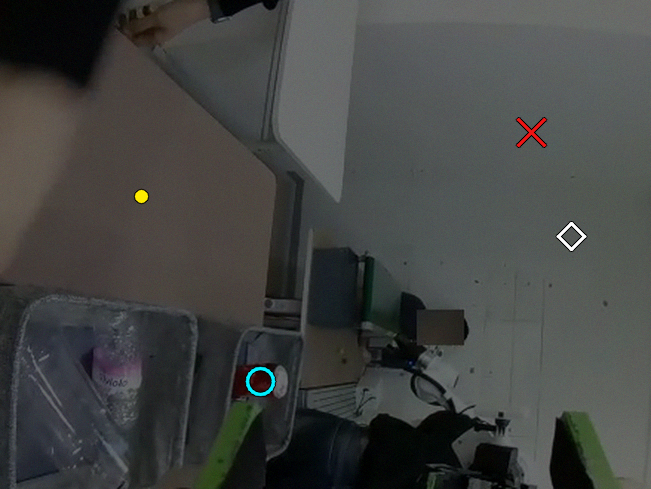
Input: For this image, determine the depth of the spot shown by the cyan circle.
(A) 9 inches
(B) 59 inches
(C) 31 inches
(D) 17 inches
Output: C
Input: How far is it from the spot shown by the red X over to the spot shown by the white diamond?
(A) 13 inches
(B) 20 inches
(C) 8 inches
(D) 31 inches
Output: D
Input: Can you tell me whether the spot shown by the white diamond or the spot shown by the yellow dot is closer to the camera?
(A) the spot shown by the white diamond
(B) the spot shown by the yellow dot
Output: B
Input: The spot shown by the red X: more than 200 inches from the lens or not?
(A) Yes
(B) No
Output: B
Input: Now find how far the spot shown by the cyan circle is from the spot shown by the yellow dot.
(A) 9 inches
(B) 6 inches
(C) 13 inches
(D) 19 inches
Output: C
